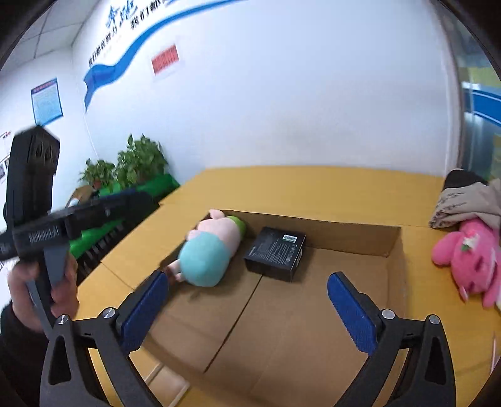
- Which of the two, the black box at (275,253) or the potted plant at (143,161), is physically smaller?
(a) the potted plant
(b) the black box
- (b)
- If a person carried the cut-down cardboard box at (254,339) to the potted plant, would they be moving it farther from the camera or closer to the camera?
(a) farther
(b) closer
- (a)
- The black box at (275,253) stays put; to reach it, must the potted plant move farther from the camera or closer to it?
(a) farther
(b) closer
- (b)
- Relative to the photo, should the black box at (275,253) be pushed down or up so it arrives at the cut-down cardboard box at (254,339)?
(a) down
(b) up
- (a)
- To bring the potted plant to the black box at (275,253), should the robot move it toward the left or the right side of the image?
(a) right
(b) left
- (a)
